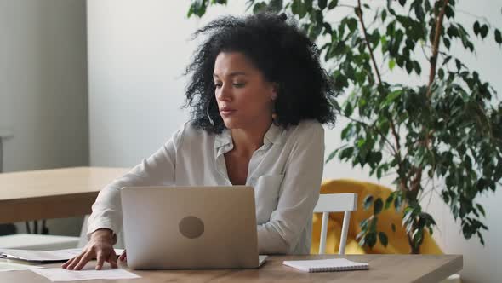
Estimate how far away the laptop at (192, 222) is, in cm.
313.9
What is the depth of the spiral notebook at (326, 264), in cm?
316.6
